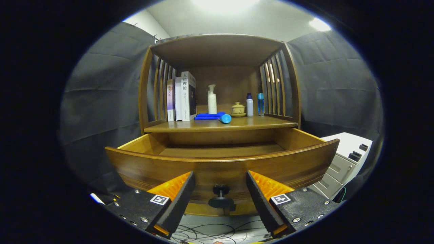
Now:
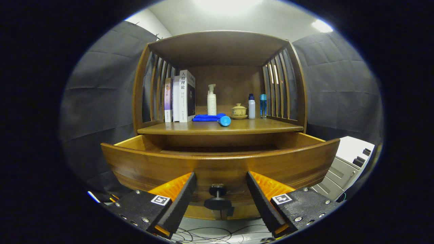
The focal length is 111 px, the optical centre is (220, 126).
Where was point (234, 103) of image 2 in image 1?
[233, 102]
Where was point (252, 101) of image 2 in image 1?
[250, 100]
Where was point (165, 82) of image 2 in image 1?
[167, 83]
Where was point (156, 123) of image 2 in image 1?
[160, 122]
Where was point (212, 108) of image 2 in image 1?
[212, 107]
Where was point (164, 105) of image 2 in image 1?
[167, 105]
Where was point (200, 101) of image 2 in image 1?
[201, 101]
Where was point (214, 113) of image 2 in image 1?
[214, 112]
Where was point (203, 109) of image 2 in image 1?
[204, 108]
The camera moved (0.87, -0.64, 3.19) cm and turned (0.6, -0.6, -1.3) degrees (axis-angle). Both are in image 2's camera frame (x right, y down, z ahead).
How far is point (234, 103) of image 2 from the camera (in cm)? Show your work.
In image 1: (233, 102)
Lens distortion: small
Corrected for the turn = (233, 102) rotated by (-0.6, 0.6, 1.3) degrees = (235, 103)
Parallax in x = 235 - 234 = 1 px, too small to triangulate
Depth by eye ≈ 61.5 cm
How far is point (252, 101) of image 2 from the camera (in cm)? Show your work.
In image 1: (250, 100)
Lens distortion: too large to triangulate
Depth by eye ≈ 49.5 cm
